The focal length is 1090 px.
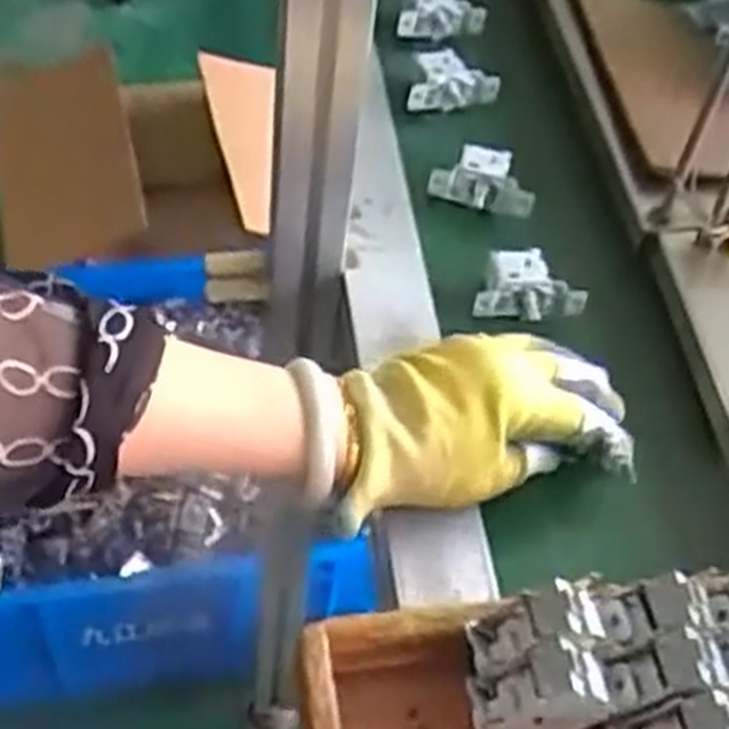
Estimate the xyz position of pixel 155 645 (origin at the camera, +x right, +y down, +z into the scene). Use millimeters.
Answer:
(-218, 293, 1125)

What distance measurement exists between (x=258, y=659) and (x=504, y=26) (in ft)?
2.154

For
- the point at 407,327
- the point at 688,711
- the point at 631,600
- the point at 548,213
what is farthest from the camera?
the point at 548,213

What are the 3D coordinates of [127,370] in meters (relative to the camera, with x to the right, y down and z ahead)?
(-0.098, 0.003, 0.450)

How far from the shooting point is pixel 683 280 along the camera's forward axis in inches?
27.58

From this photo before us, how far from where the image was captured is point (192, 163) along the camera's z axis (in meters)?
1.564

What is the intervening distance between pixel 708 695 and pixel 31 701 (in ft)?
3.076

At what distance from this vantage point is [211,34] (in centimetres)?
196.5

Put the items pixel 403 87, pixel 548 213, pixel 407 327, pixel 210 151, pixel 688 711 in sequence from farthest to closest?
pixel 210 151
pixel 403 87
pixel 548 213
pixel 407 327
pixel 688 711

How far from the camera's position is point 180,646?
3.705 ft

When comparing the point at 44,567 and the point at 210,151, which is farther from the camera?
the point at 210,151

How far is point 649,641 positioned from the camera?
42.1 centimetres

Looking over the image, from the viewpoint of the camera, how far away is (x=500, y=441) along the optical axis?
0.514m

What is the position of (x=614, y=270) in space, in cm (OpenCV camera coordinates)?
(15.7, -5.8, 69.4)

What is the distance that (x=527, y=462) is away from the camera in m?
0.552

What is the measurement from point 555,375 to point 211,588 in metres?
0.609

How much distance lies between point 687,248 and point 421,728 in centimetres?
38.6

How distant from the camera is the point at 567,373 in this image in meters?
0.554

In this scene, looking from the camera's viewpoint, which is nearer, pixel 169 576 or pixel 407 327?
pixel 407 327

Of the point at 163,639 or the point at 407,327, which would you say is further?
the point at 163,639

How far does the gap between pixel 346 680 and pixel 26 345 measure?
187mm

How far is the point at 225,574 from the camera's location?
1.052 meters

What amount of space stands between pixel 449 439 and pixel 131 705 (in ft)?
2.657
